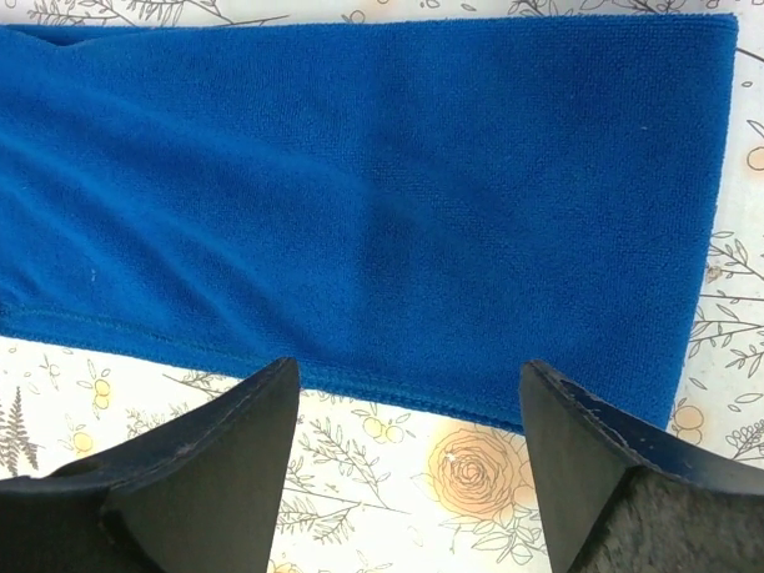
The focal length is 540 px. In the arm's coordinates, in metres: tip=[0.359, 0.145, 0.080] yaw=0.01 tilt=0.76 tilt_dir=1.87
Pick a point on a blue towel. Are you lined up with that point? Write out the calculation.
Blue towel: at (396, 202)
Spot straight below the gripper: (454, 324)
Offset right in the picture ≈ -0.024 m
Offset up in the picture ≈ 0.047 m
Picture right, in the arm's axes = (cos(yaw), sin(yaw)) = (cos(0.01), sin(0.01)) = (1.000, 0.010)
Picture up, in the arm's axes = (-sin(yaw), cos(yaw)) = (-0.010, 1.000)
Move = offset right × picture right + offset up × picture up = -0.024 × (1.000, 0.010) + 0.047 × (-0.010, 1.000) = (-0.024, 0.047) m
Target = tip + move = (0.359, 0.145) + (-0.024, 0.047) = (0.335, 0.192) m
Distance to move = √((-0.024)² + 0.047²) = 0.053 m
Lined up (within 0.02 m)? 0.053 ≥ 0.02, so no
